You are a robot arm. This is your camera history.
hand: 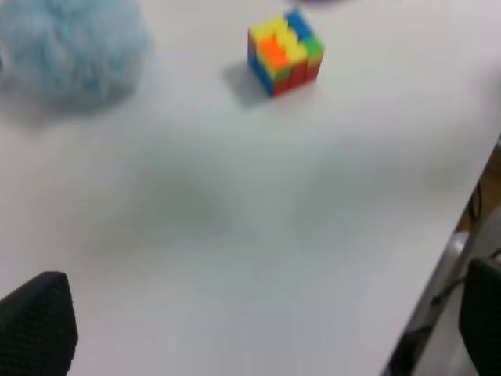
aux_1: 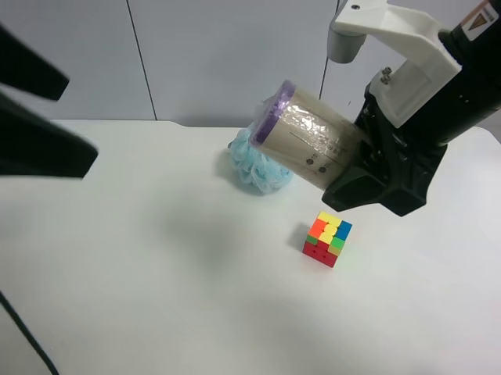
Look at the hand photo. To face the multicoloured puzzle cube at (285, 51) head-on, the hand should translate 3.5 cm right and 0.7 cm up.
